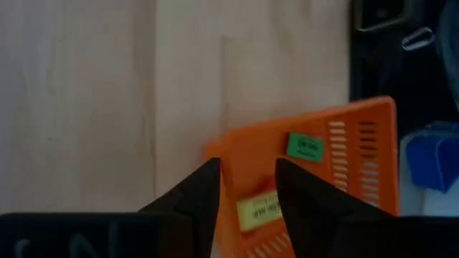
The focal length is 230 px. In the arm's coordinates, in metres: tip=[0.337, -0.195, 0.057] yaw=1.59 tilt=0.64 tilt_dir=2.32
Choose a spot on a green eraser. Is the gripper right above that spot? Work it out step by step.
Green eraser: at (305, 147)
Going straight down, the gripper lands at: (202, 162)
Gap right in the image: about 0.094 m
Gap up in the image: about 0.010 m
Image right, in the arm's axes = (cos(yaw), sin(yaw)) = (cos(1.59), sin(1.59)) = (-0.019, 1.000)
Image up, in the arm's axes = (-sin(yaw), cos(yaw)) = (-1.000, -0.019)
Move = gap right * image right + gap up * image up = 0.094 * (-0.019, 1.000) + 0.010 * (-1.000, -0.019) = (-0.012, 0.094) m
Target = tip + move = (0.337, -0.195) + (-0.012, 0.094) = (0.325, -0.101) m
Distance to move = sqrt((-0.012)^2 + 0.094^2) = 0.095 m
Lined up (within 0.02 m)? 0.095 >= 0.02, so no
